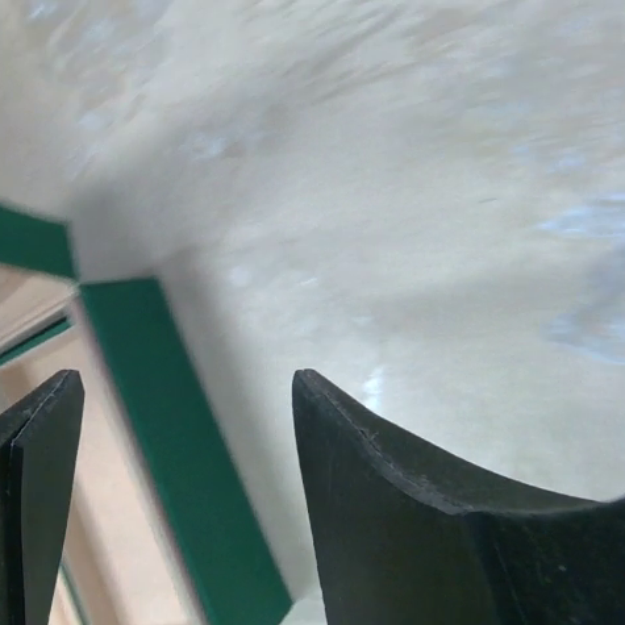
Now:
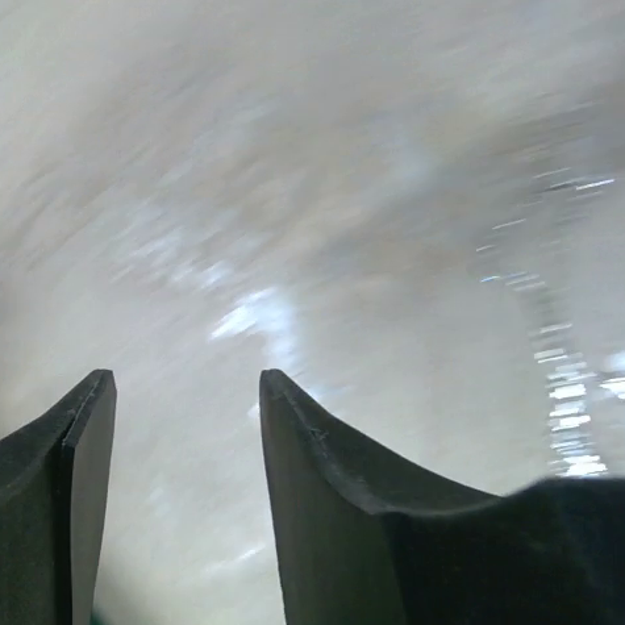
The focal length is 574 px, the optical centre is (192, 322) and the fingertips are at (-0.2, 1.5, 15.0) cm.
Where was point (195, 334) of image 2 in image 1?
[507, 222]
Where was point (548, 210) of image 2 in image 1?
out of view
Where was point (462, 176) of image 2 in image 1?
out of view
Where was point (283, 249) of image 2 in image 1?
out of view
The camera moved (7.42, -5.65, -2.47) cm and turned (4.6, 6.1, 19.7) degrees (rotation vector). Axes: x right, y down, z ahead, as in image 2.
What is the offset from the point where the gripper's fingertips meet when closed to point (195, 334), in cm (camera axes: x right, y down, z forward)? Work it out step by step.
In image 1: (507, 222)
Lens distortion: small
Without the rotation = (507, 222) rotated by (-4.6, -6.1, -19.7) degrees = (388, 188)
Parallax in x = 388 - 195 = 193 px
Pixels from centre = 388 - 192 = 196 px
Depth = (focal length · move right - pixels from centre · move ahead) / parallax = (574 · 7.42 - 196 · (-2.47)) / 193 = (4259.08 - (-484.12)) / 193 = 4743.2 / 193 = 24.6 cm
Right of the camera = (x - centre x) · depth / focal length = (195 - 192) · 24.6 / 574 = 0.1 cm
Down from the camera = (y - centre y) · depth / focal length = (334 - 322) · 24.6 / 574 = 0.5 cm
From the fingertips = (right, down, depth) - fingertips = (0.1, 0.5, 24.6) - (-0.2, 1.5, 15.0) = (0.3, -1.0, 9.6) cm
Between the fingers? no
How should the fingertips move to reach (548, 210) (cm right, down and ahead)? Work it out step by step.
In image 1: out of view, so can't triangulate
Depth by eye ≈ 18.4 cm
Right of the camera ≈ 11.6 cm
Down from the camera ≈ -3.7 cm
From the fingertips = (right, down, depth) - fingertips = (11.6, -3.7, 18.4) - (-0.2, 1.5, 15.0) = (11.8, -5.2, 3.4) cm
Between the fingers? no
